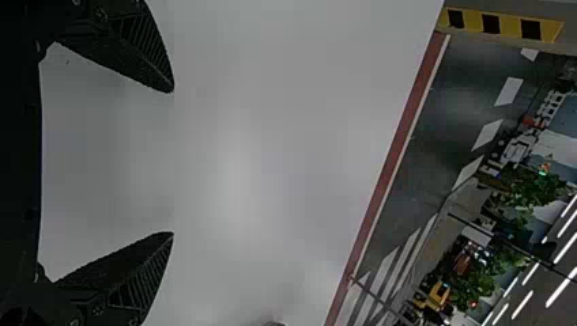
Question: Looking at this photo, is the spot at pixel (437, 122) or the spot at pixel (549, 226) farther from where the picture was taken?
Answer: The spot at pixel (549, 226).

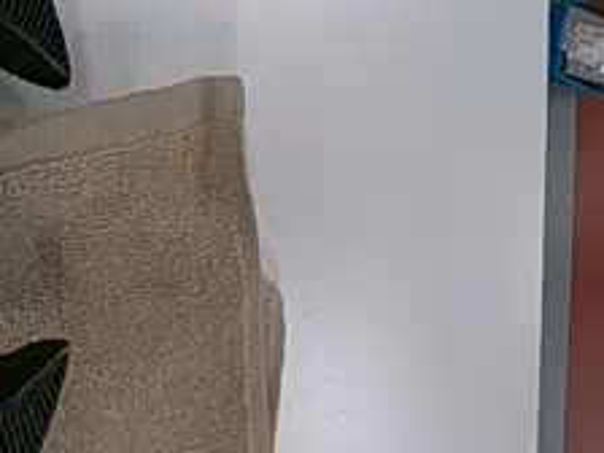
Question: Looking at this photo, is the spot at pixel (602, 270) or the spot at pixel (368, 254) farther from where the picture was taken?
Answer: The spot at pixel (602, 270).

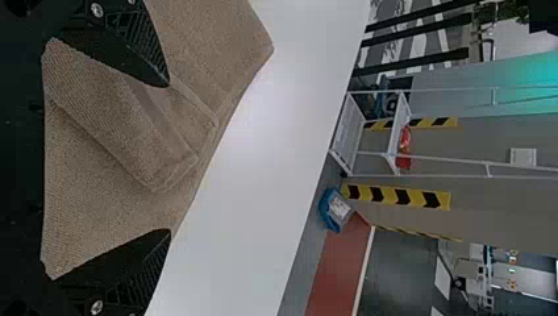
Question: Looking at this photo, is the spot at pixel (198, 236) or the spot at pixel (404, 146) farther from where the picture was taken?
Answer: The spot at pixel (404, 146).

